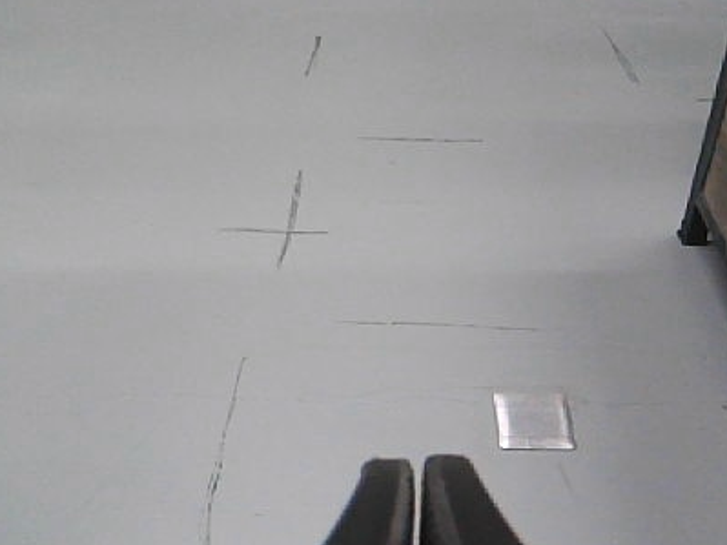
From the image, the width of the small metal plate is estimated at 0.11 metres.
From the viewpoint of this photo, the small metal plate is 1.42 metres away.
